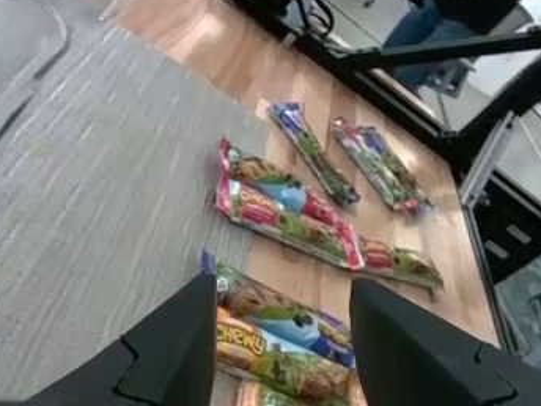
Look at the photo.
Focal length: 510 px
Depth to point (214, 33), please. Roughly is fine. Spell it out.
fifty-eight centimetres
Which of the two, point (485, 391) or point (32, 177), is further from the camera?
point (32, 177)
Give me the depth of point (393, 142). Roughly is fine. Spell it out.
sixty-nine centimetres
